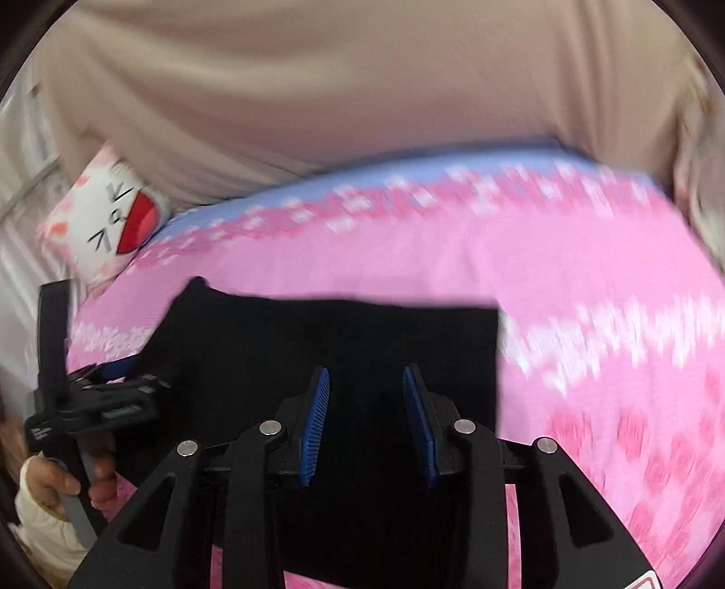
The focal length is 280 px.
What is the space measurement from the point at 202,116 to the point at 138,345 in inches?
15.88

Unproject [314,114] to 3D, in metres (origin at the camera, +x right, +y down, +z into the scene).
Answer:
(-0.074, -0.288, 0.350)

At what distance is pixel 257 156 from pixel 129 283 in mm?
408

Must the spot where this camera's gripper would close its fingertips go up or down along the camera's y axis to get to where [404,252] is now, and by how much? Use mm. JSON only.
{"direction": "up", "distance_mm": 93}

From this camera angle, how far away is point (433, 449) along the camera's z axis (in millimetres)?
69

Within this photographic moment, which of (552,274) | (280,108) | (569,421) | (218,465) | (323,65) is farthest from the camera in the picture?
(280,108)

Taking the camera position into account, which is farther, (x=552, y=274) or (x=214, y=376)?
(x=552, y=274)

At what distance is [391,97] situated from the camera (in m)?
0.315

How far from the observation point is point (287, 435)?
76 mm

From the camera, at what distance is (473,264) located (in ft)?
0.850

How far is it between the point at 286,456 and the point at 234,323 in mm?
178

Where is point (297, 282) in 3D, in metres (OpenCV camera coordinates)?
(-0.074, -0.025, 0.309)

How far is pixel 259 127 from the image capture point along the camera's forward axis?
381mm

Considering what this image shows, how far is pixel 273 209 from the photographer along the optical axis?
47.8 centimetres

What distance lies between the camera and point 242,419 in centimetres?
16.2

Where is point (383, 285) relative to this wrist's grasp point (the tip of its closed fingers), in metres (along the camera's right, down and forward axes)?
(0.018, -0.055, 0.142)

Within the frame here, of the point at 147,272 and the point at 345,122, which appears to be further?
the point at 147,272

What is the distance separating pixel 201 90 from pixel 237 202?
29.5 cm

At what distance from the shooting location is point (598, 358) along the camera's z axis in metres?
0.158

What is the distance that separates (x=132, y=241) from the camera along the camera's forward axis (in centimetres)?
56.2

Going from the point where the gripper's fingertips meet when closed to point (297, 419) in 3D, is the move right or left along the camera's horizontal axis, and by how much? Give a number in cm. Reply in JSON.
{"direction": "left", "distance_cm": 2.3}

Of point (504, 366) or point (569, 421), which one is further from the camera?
point (504, 366)

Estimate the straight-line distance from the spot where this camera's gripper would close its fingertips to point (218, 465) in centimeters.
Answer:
8.0

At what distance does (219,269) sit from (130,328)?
195mm

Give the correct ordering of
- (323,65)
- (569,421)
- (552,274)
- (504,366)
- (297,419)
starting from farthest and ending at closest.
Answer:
(323,65) > (552,274) > (504,366) > (569,421) > (297,419)

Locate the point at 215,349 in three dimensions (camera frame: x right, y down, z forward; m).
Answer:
(-0.122, 0.037, 0.207)

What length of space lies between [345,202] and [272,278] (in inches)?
6.99
